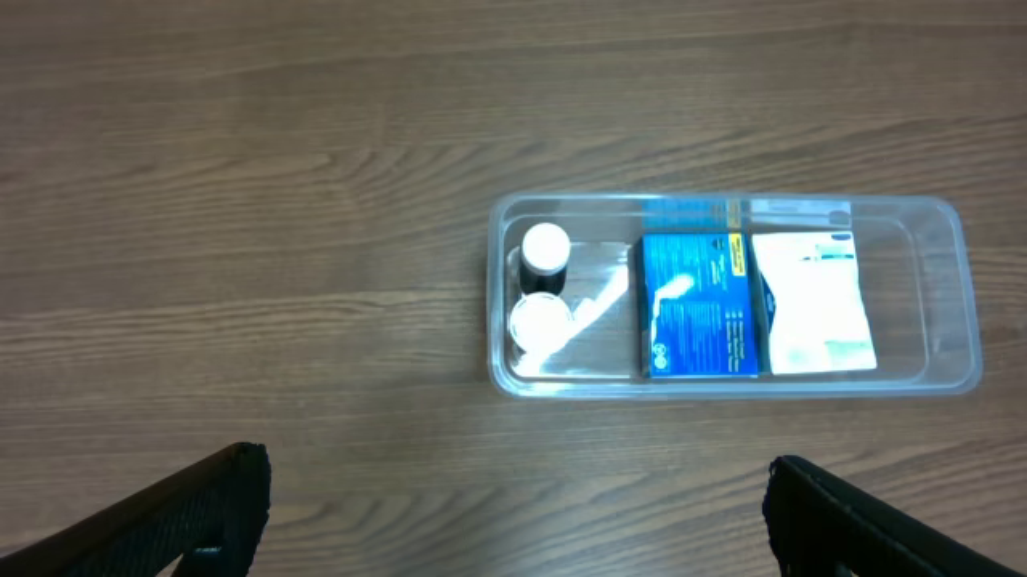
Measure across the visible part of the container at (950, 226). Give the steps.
True size ≈ 32.2 cm
Edge pixels: (487, 296), (973, 296)
Apparent size = 973 - 487 = 486 px
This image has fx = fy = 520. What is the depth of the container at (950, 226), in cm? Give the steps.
Depth = focal length · true size / apparent size = 520 · 32.2 / 486 = 34.5 cm
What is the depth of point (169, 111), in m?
0.44
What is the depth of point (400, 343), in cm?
41.9
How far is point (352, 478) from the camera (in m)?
0.40
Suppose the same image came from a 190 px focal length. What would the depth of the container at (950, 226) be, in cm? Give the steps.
Depth = focal length · true size / apparent size = 190 · 32.2 / 486 = 12.6 cm
